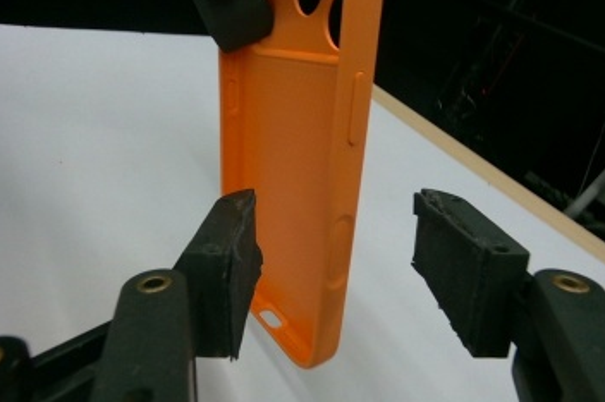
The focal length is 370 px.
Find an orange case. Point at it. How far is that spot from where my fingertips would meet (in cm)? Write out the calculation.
Where the fingertips would meet: at (334, 216), depth ≈ 11.2 cm
Orange case: at (294, 79), depth ≈ 13.1 cm
Ahead = object depth - fingertip depth = 13.1 - 11.2 = 1.9 cm
Right of the fingertips ≈ -1.3 cm
Down from the fingertips ≈ -4.7 cm
Straight-line distance = √(ahead² + right² + down²) = √(1.9² + (-1.3)² + (-4.7)²) = 5.2 cm
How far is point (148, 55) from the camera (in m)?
0.441
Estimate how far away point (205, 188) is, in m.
0.288
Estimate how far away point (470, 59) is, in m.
1.774
